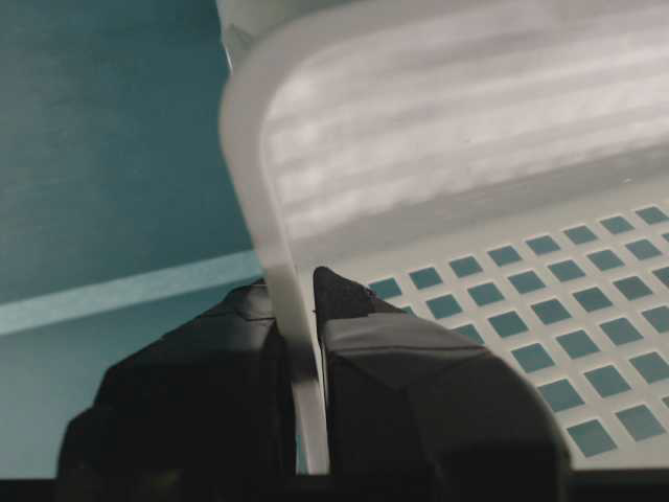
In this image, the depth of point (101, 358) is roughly 10.9 in.
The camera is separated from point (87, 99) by 9.1 in.
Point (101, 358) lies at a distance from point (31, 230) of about 2.5 in.
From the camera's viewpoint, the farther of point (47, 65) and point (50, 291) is point (50, 291).
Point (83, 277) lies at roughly 10.3 in from the camera.
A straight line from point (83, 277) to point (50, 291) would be 0.5 in long.
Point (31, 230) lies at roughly 9.7 in from the camera.
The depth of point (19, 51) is 8.6 in.
